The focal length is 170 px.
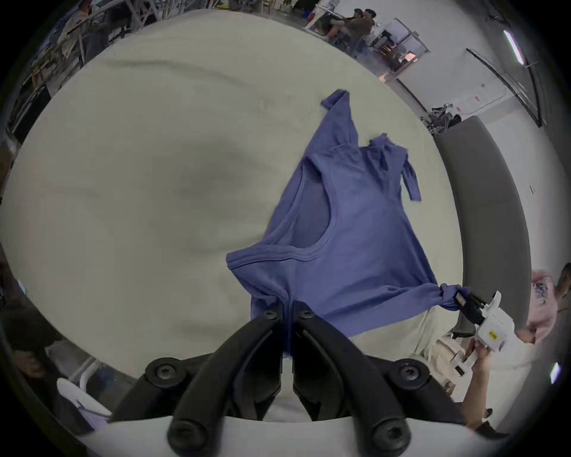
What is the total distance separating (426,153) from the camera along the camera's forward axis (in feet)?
2.023

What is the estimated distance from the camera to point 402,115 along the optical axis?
617mm
